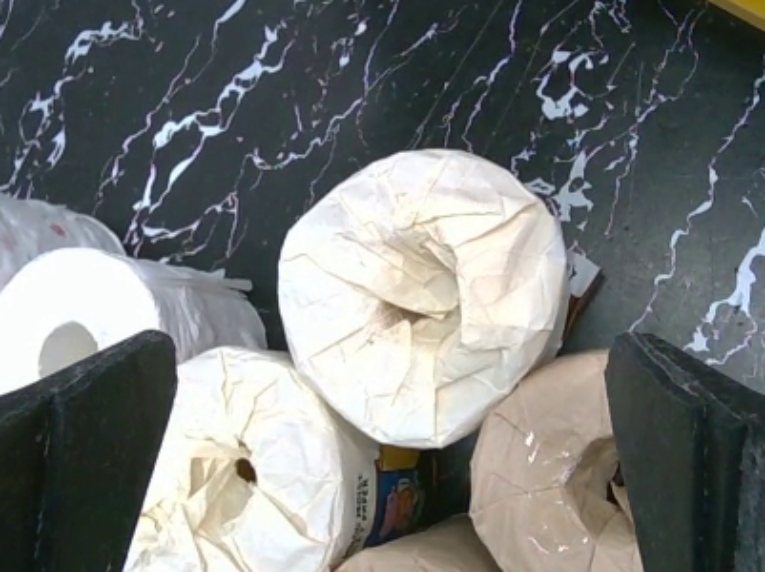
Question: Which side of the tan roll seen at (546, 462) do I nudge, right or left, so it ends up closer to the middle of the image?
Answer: right

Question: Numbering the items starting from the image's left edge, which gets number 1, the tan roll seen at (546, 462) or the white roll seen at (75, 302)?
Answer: the white roll

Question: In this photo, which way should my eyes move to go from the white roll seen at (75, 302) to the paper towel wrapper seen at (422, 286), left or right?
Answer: right

